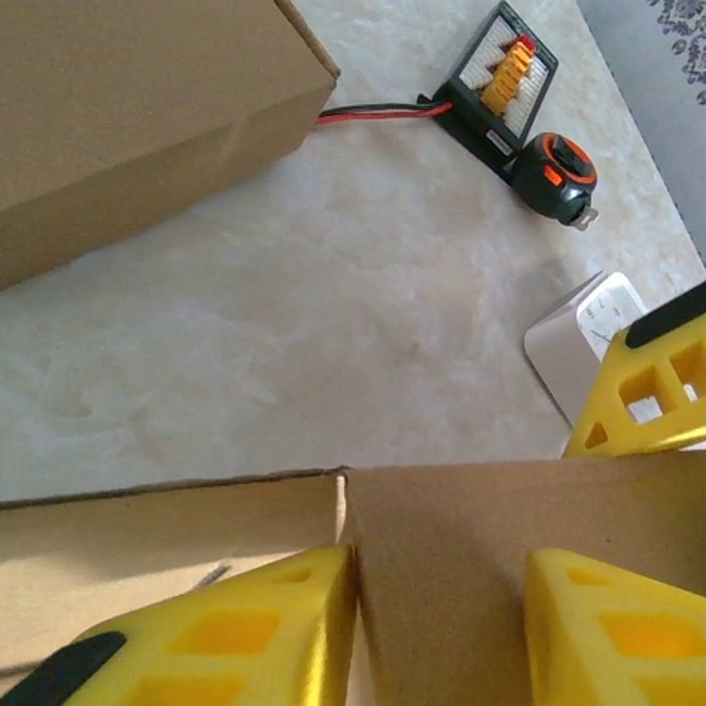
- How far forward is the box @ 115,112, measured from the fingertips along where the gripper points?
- It's 13.6 cm.
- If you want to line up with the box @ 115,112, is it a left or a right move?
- Looks like left.
